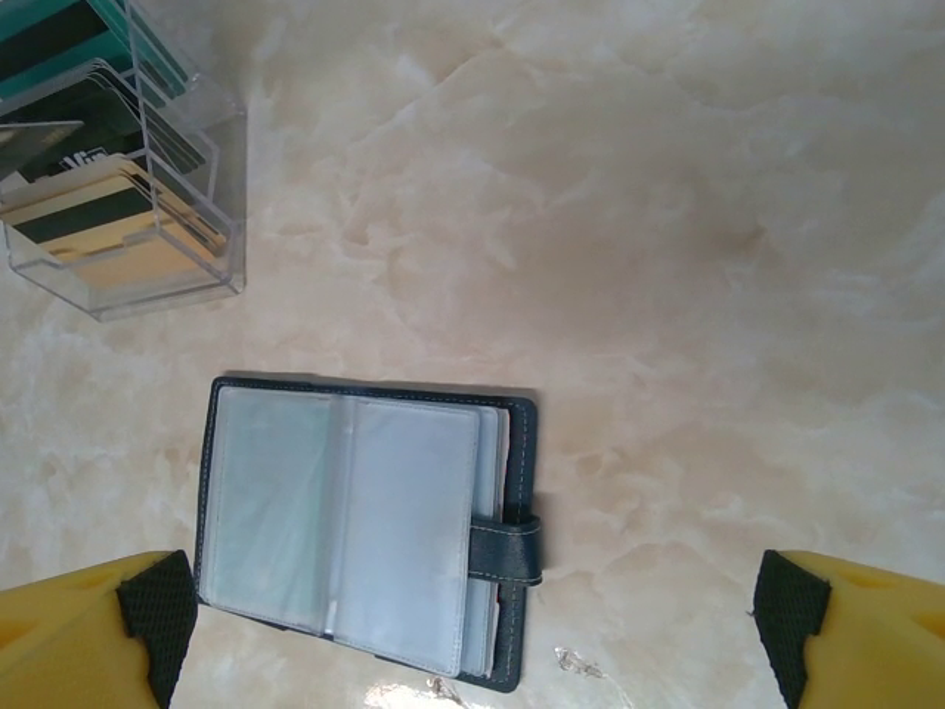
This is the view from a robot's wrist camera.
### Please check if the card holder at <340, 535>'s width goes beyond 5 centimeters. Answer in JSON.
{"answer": true}

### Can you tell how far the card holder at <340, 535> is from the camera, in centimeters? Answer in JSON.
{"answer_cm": 22.9}

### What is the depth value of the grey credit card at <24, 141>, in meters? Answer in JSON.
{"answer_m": 0.261}

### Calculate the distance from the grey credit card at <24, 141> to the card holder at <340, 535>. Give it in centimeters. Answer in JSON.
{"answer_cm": 22.9}

